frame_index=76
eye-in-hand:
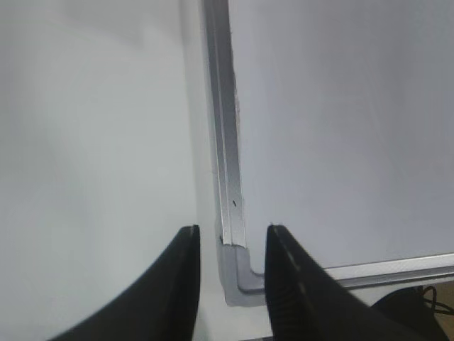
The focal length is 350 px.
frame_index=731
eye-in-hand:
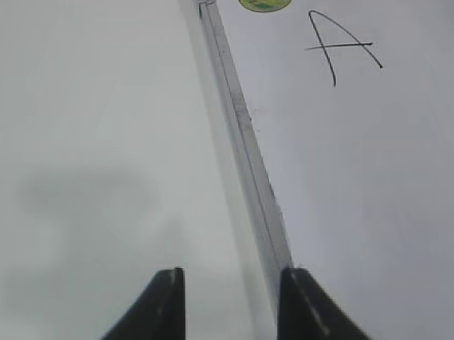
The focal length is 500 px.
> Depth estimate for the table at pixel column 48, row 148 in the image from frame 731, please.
441 mm
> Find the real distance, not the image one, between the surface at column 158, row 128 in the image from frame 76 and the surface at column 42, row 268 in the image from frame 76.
143 mm
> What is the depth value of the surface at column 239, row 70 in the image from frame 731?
485 mm
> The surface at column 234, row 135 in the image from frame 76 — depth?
280 mm
